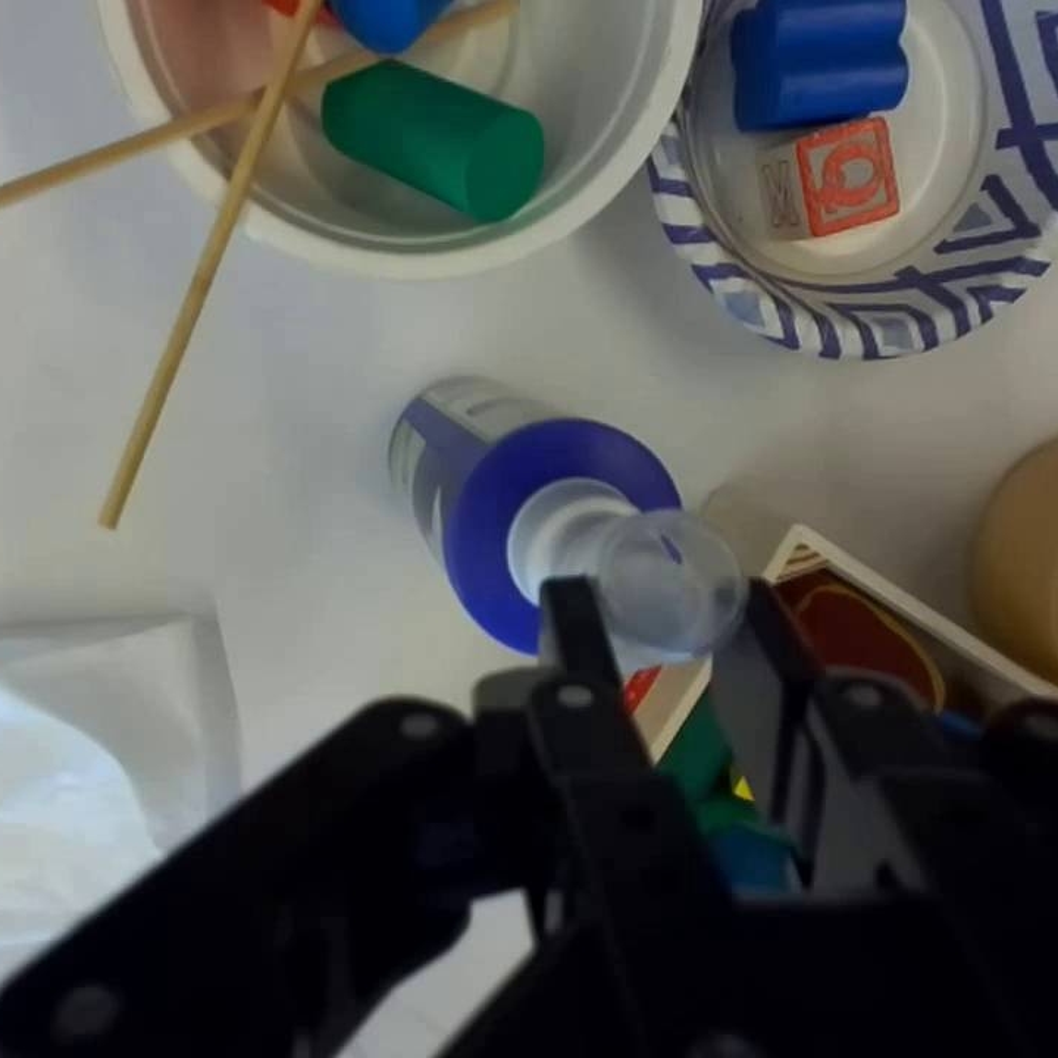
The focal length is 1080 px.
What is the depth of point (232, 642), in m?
0.364
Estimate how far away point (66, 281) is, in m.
0.332
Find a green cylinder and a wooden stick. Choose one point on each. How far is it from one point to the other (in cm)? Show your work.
Green cylinder: pixel (459, 144), depth ≈ 28.0 cm
Wooden stick: pixel (197, 122), depth ≈ 27.0 cm
Gap across the image ≈ 6.6 cm
Depth gap = 28.0 - 27.0 = 1.0 cm
Distance = √(gap across the image² + depth gap²) = √(6.6² + 1.0²) = 6.7 cm
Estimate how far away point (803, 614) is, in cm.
36.4
